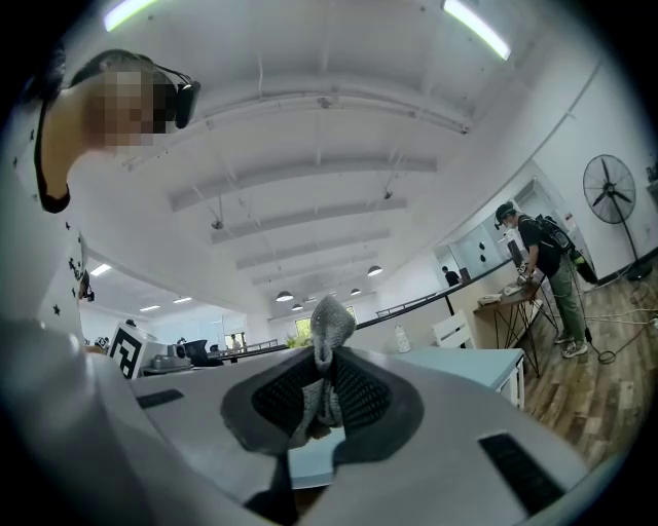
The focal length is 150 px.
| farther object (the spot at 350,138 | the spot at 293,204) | the spot at 293,204 |
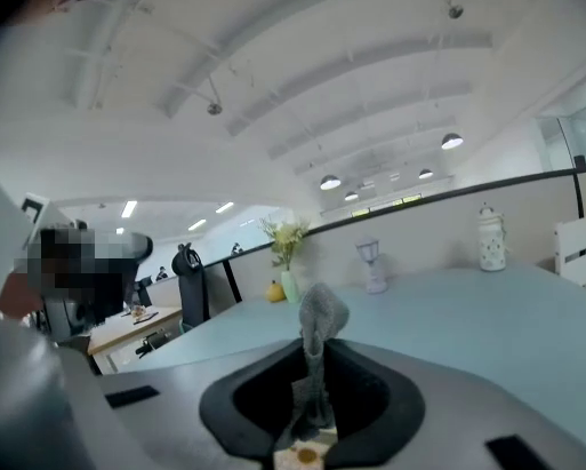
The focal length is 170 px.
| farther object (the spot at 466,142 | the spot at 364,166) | the spot at 364,166 |
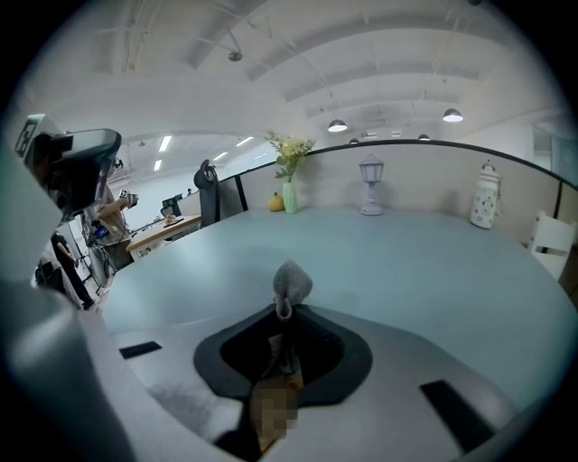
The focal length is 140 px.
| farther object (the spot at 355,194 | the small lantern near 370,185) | the spot at 355,194 |
